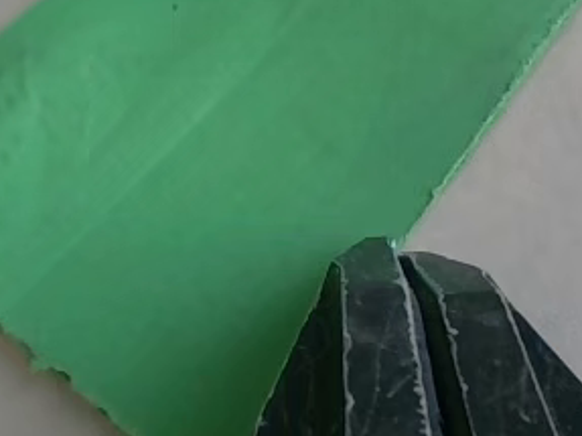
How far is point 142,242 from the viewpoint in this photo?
11.4 cm

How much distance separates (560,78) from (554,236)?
25mm

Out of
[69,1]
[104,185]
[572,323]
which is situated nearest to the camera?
[572,323]

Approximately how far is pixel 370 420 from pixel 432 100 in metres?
0.062

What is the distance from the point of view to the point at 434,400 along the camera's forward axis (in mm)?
66

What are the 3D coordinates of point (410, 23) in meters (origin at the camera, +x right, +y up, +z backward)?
(0.019, 0.031, -0.122)

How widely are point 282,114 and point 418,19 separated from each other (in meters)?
0.026

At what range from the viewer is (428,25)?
4.76 inches

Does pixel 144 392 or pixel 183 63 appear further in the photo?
pixel 183 63

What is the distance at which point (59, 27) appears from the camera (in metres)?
0.146

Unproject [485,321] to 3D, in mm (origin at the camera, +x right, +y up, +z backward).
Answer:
(18, -10, -74)

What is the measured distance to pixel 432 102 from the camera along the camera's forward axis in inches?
4.48

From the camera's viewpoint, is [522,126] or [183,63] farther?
[183,63]

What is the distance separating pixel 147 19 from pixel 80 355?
0.207 ft

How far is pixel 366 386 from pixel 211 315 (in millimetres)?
42

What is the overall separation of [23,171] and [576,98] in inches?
3.29

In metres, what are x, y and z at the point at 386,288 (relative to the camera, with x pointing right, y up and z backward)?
(0.010, -0.007, -0.081)

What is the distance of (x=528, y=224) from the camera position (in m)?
0.101

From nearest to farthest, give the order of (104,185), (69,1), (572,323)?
(572,323) → (104,185) → (69,1)

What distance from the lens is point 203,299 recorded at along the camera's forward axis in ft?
0.349

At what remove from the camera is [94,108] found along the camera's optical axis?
0.130 m

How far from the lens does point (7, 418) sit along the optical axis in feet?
0.363

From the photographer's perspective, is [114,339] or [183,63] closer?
[114,339]
